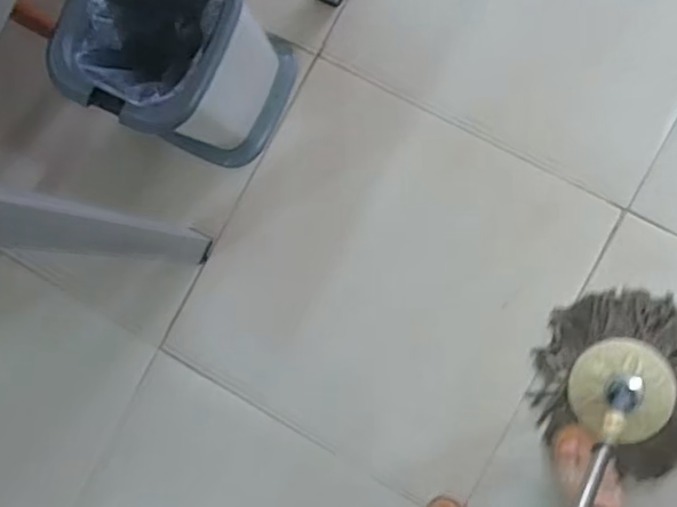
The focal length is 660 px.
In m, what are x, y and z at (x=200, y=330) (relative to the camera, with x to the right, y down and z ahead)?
(-0.246, 0.138, 1.189)

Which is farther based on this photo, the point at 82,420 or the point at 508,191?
the point at 82,420

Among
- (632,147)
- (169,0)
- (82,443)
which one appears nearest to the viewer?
(169,0)

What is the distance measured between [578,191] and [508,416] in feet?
1.276

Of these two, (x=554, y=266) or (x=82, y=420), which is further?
(x=82, y=420)

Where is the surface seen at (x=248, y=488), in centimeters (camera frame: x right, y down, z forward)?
(-16.1, 42.2, 120.0)

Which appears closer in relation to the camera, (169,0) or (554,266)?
(169,0)

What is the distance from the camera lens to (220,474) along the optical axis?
1.201m

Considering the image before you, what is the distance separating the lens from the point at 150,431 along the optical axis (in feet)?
3.902

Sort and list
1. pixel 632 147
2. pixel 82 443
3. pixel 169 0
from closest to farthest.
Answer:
pixel 169 0, pixel 632 147, pixel 82 443

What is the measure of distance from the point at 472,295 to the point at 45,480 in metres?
0.820

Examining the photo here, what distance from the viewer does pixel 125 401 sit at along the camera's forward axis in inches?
47.14

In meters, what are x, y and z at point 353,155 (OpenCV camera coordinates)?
(0.028, -0.172, 1.158)

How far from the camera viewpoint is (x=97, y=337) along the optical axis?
1.196 meters

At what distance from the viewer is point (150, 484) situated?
1193mm

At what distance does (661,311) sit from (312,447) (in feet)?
2.080

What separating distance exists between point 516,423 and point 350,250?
40.4 centimetres

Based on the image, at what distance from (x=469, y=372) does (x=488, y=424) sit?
0.089 metres

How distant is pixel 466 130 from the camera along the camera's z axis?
110.8 centimetres

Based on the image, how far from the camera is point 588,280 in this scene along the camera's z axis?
106.7 centimetres

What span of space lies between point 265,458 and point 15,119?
2.556 feet

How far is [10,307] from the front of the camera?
133.0cm

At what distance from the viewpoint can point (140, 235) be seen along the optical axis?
110.4cm
